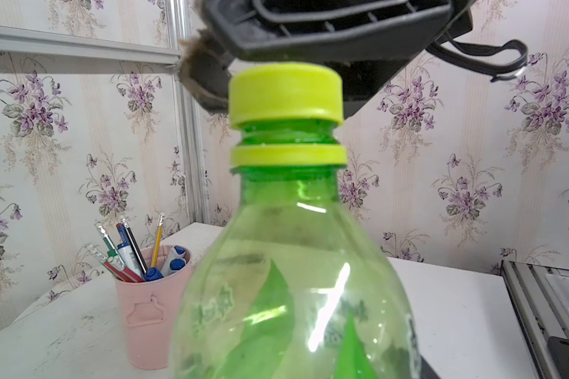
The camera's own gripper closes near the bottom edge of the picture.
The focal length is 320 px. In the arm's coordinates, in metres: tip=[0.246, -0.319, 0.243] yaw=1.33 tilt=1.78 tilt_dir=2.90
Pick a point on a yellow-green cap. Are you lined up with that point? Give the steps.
Yellow-green cap: at (285, 93)
Going straight down, the gripper lands at: (305, 366)
Offset right in the picture ≈ -0.004 m
Offset up in the picture ≈ -0.005 m, after correcting for the viewing angle (in raw pixels, the point is above the landing spot)
Picture right, in the arm's axes = (cos(yaw), sin(yaw)) = (cos(1.33), sin(1.33)) = (0.238, 0.971)
Picture up, in the arm's axes = (-sin(yaw), cos(yaw)) = (-0.971, 0.238)
Move = offset right * picture right + offset up * picture up = -0.004 * (0.238, 0.971) + (-0.005) * (-0.971, 0.238) = (0.004, -0.005) m
Goal = tip + move = (0.246, -0.319) + (0.004, -0.005) = (0.250, -0.324) m
Length of the move = sqrt(0.004^2 + (-0.005)^2) = 0.006 m
Lined up (within 0.02 m)? 0.006 < 0.02, so yes
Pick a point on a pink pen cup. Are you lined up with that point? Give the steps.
Pink pen cup: at (146, 314)
Going straight down, the gripper lands at: (305, 366)
Offset right in the picture ≈ -0.186 m
Offset up in the picture ≈ 0.242 m
Picture right, in the arm's axes = (cos(yaw), sin(yaw)) = (cos(1.33), sin(1.33)) = (0.238, 0.971)
Picture up, in the arm's axes = (-sin(yaw), cos(yaw)) = (-0.971, 0.238)
Move = offset right * picture right + offset up * picture up = -0.186 * (0.238, 0.971) + 0.242 * (-0.971, 0.238) = (-0.279, -0.123) m
Goal = tip + move = (0.246, -0.319) + (-0.279, -0.123) = (-0.033, -0.442) m
Length of the move = sqrt((-0.279)^2 + (-0.123)^2) = 0.305 m
Lined up (within 0.02 m)? 0.305 >= 0.02, so no
